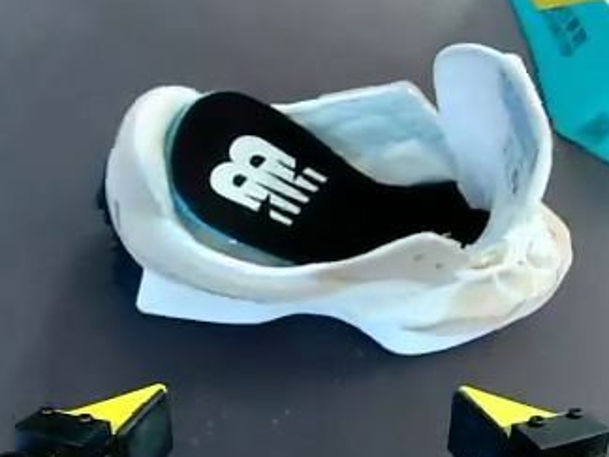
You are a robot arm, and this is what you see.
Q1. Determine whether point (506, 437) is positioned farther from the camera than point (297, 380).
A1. no

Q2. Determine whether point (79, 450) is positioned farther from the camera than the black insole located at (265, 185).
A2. no

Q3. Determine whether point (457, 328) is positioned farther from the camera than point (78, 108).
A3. no

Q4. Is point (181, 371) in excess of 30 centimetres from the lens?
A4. no

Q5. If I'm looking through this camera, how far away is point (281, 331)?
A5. 22.3 centimetres

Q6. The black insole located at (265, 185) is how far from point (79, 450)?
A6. 11.9 centimetres

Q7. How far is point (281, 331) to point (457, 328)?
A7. 10.1 centimetres

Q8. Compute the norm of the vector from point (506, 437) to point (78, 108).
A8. 30.3 centimetres

